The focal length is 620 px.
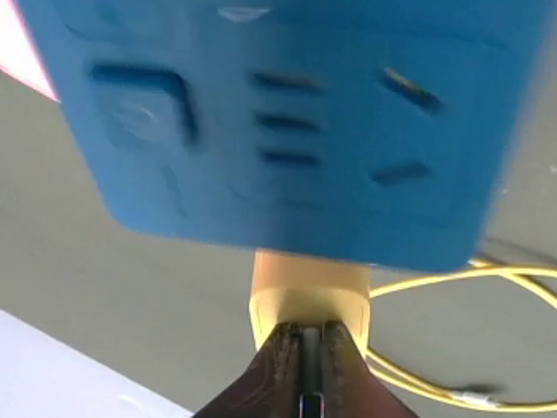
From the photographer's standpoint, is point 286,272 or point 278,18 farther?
point 286,272

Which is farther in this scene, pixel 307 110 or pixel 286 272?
pixel 286 272

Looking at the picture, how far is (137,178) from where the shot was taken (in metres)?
0.100

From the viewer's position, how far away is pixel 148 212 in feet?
0.345

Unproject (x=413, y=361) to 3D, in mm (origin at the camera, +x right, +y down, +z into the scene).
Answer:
(69, 78, 308)

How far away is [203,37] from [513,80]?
0.039m

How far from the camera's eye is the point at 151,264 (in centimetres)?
35.9

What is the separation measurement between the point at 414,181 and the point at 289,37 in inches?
1.13

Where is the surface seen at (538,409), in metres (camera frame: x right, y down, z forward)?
(0.124, 0.095, 0.283)

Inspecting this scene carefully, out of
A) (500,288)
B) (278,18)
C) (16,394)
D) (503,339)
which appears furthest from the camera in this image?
(16,394)

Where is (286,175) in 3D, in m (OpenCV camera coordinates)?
(0.001, -0.005, 0.094)

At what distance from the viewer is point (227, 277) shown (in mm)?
329

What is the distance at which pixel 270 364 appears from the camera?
0.113 m

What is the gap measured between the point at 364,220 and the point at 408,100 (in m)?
0.024

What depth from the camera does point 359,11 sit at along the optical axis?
0.073m

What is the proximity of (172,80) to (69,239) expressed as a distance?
323mm

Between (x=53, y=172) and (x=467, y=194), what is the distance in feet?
0.898

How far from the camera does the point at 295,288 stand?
13.9cm

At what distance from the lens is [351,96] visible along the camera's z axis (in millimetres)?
82

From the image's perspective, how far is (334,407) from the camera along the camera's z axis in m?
0.091

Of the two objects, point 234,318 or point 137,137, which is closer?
point 137,137

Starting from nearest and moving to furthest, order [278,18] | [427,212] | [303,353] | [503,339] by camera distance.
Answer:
[278,18] → [427,212] → [303,353] → [503,339]

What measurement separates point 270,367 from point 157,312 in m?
0.317
